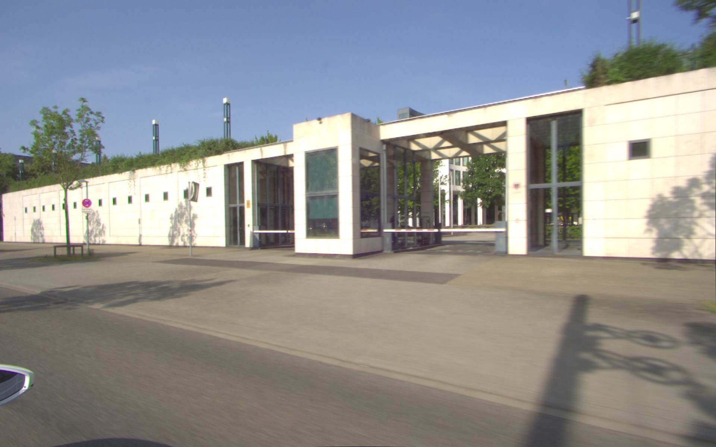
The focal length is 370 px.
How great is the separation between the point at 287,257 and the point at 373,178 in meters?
23.8

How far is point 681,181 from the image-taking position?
11.0 meters

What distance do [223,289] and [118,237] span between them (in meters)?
26.0

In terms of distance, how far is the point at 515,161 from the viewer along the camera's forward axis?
13.5m

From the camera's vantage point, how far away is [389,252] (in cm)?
1629

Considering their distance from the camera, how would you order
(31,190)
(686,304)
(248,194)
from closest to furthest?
(686,304) → (248,194) → (31,190)

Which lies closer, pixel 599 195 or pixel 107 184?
pixel 599 195

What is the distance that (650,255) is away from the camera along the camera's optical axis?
37.5ft

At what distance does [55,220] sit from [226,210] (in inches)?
1010

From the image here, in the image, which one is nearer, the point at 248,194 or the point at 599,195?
the point at 599,195

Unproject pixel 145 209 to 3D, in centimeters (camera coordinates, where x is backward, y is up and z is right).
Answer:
(-2708, 149, -1572)

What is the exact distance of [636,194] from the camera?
11.6m

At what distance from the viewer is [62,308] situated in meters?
7.38

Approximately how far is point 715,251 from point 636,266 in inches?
84.9

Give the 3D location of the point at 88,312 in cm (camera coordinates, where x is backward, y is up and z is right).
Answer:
(-697, -150, -515)

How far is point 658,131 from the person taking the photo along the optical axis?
37.1 ft

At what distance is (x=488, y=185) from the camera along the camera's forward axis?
53.1m

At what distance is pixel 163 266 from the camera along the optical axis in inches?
544

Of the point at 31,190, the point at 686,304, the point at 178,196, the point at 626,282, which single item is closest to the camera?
the point at 686,304

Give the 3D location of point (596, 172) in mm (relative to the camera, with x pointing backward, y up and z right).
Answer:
(-12138, 1838, 7892)

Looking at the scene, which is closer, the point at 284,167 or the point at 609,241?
the point at 609,241

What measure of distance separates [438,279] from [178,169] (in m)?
21.5

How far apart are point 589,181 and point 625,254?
8.30ft
